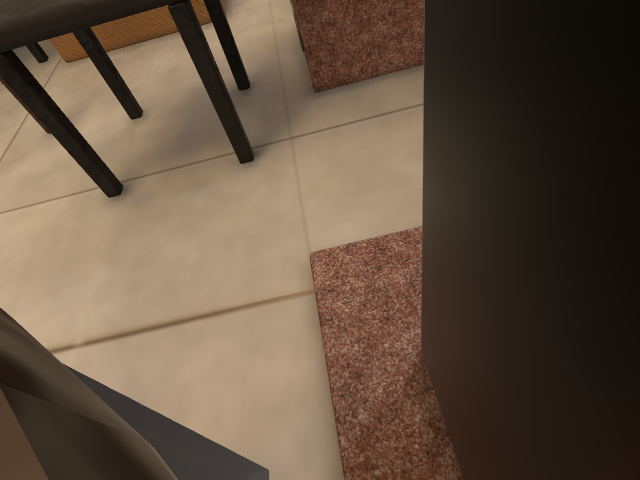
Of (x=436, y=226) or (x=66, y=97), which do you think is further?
(x=66, y=97)

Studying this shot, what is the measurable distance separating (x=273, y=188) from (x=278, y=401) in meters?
0.512

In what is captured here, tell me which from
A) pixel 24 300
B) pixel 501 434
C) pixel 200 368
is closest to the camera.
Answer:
pixel 501 434

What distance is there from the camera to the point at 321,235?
84.7 cm

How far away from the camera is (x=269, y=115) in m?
1.172

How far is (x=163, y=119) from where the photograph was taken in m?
1.281

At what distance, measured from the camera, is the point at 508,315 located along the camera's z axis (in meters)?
0.200

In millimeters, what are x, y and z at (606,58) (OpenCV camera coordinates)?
(70, -44, 95)

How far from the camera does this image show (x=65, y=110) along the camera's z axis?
4.800 feet

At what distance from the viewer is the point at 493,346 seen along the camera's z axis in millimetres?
237

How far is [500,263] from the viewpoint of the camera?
7.65 inches

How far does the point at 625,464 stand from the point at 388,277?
0.576 meters

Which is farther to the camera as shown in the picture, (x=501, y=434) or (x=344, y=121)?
(x=344, y=121)

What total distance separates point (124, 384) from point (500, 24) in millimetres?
799

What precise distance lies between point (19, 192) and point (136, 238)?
20.98 inches

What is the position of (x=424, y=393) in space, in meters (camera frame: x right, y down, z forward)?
(0.153, 0.225, 0.573)

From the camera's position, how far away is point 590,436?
0.147 meters

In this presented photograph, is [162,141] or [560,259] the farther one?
[162,141]

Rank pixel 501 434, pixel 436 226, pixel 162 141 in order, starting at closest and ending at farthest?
pixel 501 434 → pixel 436 226 → pixel 162 141

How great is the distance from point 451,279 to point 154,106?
1.336m

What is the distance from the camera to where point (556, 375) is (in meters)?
0.162

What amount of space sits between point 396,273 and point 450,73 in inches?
20.90

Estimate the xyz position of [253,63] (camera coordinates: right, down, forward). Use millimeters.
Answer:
(-238, -630, 1396)
